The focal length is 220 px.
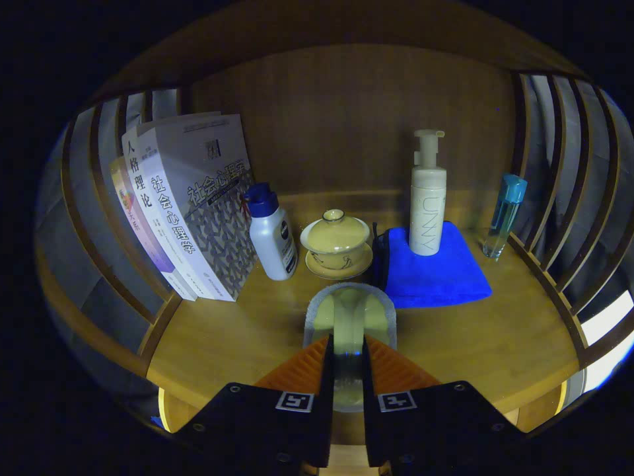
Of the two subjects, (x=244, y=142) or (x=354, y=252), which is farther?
(x=244, y=142)

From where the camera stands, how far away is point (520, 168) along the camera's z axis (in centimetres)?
20.6

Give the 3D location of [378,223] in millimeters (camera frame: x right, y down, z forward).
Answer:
(101, -28, 346)

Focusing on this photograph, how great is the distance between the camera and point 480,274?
205 mm

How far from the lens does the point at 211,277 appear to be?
232mm

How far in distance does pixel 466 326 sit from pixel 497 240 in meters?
0.16

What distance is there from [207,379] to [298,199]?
31.5cm

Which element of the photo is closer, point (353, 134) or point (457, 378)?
point (457, 378)

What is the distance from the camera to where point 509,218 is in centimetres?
20.5

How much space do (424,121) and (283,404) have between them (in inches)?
13.82

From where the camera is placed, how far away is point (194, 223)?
19.8cm

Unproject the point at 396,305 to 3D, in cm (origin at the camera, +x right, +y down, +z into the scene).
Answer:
(8.5, 8.4, 21.4)

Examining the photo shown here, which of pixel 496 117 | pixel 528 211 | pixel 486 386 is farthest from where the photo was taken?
pixel 528 211

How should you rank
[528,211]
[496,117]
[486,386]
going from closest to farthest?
[486,386] → [496,117] → [528,211]

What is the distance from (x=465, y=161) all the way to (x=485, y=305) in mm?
242

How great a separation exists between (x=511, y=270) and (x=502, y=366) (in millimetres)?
177

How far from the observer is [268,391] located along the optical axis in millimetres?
65

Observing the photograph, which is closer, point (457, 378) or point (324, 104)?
point (457, 378)

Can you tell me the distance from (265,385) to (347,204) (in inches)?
11.95

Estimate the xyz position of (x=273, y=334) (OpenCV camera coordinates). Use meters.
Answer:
(-0.051, 0.119, 0.212)

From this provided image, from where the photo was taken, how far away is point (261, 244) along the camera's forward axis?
9.43 inches

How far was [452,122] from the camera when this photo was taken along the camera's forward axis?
0.727 ft

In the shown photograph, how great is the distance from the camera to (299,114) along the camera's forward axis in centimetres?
25.6
